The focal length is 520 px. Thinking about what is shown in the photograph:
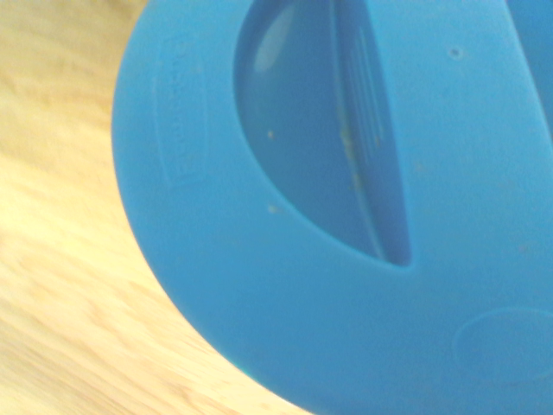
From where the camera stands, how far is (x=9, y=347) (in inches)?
15.30

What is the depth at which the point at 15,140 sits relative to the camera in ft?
1.438

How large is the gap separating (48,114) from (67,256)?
0.409ft

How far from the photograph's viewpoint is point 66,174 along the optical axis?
430 millimetres

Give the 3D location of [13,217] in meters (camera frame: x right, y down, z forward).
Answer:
(-0.209, 0.012, 0.419)

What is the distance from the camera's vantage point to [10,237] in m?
0.414

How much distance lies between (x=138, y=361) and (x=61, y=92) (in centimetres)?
23.4

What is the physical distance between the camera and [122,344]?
0.391 meters

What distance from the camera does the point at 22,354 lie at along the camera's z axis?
15.26 inches

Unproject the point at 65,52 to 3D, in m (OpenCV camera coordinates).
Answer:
(-0.185, -0.132, 0.462)

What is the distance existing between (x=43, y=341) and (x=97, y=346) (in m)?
0.040

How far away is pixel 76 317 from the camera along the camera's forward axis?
1.299 ft

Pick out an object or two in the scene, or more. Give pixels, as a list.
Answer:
- round blue lid [302,303]

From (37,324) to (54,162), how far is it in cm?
12.9

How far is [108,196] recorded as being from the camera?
424 millimetres
